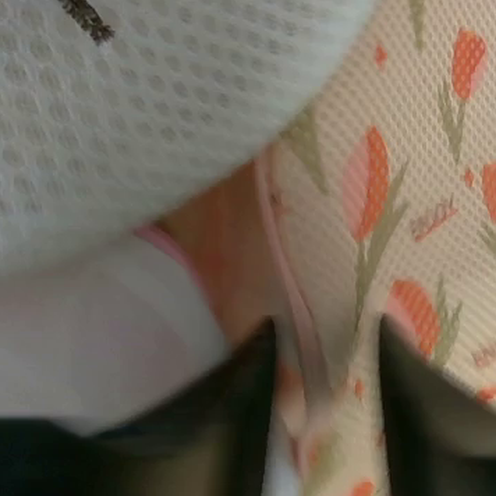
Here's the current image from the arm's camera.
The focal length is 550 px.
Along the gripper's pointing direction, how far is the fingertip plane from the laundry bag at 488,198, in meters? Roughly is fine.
The laundry bag at 488,198: 0.05 m.
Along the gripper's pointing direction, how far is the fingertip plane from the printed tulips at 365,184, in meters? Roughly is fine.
The printed tulips at 365,184: 0.03 m.
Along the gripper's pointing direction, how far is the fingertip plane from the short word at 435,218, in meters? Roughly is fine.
The short word at 435,218: 0.04 m.
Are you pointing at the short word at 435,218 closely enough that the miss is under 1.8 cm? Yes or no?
No.
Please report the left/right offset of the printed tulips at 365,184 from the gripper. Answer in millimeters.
Around 13 mm right.
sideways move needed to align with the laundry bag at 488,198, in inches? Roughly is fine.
Around 2 in right.
